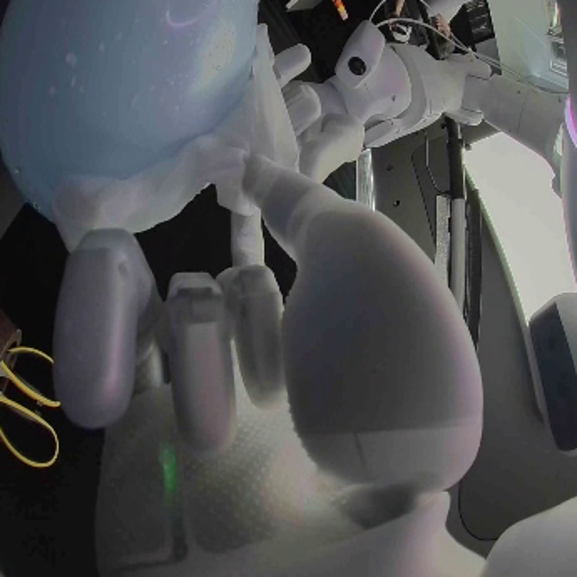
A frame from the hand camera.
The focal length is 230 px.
### The spot at (450, 243) and the spot at (407, 174): distance?
[1] 192.0 centimetres
[2] 101.2 centimetres
[1] 192.0 centimetres

### I want to know how far the spot at (455, 156) is from the camera.
[1] 30.8 centimetres
[2] 50.4 centimetres
[2] 50.4 centimetres

### Distance between the spot at (444, 243) and the spot at (460, 275) please
[1] 8.6 centimetres
[2] 5.4 centimetres
[1] 8.6 centimetres

### The spot at (390, 206) and the spot at (455, 156): distance?
[1] 164.1 centimetres
[2] 83.4 centimetres
[1] 164.1 centimetres

### I wonder if the spot at (390, 206) is further away from the camera than the spot at (450, 243).
[1] No
[2] Yes
[2] Yes

### Estimate depth: the spot at (449, 238).
[1] 52.5 centimetres
[2] 98.2 centimetres
[1] 52.5 centimetres

### What is the range offset of the spot at (407, 174) behind the spot at (444, 243)?
[1] 151.2 centimetres
[2] 301.4 centimetres
[1] 151.2 centimetres

### The spot at (460, 275) closer than 27 centimetres to the lens?
[1] Yes
[2] No
[2] No

